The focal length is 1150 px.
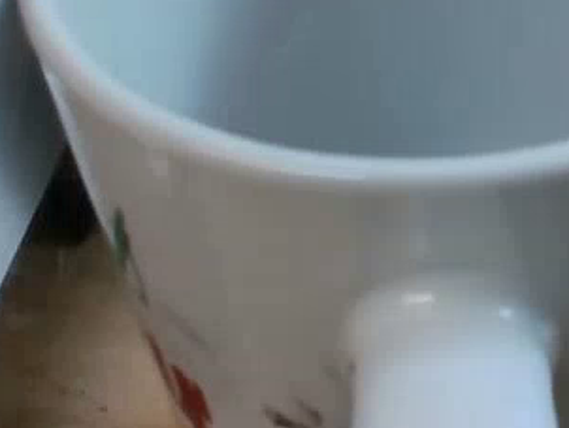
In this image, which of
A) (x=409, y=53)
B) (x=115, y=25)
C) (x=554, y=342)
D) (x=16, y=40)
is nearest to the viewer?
(x=554, y=342)

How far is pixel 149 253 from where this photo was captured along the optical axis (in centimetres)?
12.4

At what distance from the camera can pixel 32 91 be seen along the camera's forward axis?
0.226 m

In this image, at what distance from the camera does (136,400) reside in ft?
0.722

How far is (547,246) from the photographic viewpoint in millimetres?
107

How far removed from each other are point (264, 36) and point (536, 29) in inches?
1.61

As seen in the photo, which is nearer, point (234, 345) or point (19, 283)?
point (234, 345)

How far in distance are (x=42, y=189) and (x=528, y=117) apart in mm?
97

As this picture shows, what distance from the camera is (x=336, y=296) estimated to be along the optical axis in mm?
110

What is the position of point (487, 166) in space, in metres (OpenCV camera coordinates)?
(0.018, -0.004, 0.102)

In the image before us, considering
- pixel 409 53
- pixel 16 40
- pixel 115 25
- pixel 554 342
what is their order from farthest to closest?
pixel 16 40, pixel 409 53, pixel 115 25, pixel 554 342

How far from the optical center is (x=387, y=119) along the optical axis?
7.42 inches

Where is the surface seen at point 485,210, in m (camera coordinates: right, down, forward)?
(0.018, 0.000, 0.103)

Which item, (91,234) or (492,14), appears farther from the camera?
(91,234)

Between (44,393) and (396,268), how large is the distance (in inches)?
5.31

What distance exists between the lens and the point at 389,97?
186mm

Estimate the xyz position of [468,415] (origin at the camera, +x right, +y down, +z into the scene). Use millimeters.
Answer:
(15, 17, 93)

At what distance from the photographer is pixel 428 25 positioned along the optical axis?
0.179m

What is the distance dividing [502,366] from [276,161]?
2.7 centimetres

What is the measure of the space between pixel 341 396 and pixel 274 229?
0.069ft

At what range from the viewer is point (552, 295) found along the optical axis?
0.110m

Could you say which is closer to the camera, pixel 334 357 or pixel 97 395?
pixel 334 357
